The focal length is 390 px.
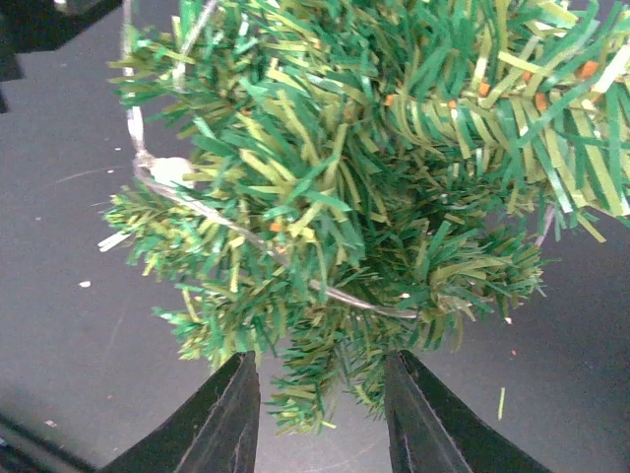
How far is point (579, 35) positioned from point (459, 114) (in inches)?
1.18

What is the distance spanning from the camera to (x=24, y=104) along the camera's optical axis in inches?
16.49

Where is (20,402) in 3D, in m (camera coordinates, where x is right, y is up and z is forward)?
(-0.244, -0.138, 0.320)

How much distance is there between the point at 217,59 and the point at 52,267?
320mm

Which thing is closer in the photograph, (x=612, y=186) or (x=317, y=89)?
(x=612, y=186)

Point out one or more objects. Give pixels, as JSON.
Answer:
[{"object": "wire", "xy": [246, 236]}]

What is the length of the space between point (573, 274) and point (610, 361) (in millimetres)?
70

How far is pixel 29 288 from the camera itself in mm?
351

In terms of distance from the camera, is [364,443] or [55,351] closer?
[364,443]

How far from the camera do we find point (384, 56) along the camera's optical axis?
0.354 feet

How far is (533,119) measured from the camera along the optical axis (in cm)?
9.0

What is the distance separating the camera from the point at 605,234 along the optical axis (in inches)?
12.80

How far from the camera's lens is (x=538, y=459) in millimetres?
277

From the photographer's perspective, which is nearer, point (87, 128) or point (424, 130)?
point (424, 130)

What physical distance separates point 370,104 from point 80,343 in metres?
0.335

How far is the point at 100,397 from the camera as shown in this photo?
1.034 feet

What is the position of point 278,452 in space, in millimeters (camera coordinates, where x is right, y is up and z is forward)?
(-25, -164, 292)

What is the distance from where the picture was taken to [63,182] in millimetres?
383
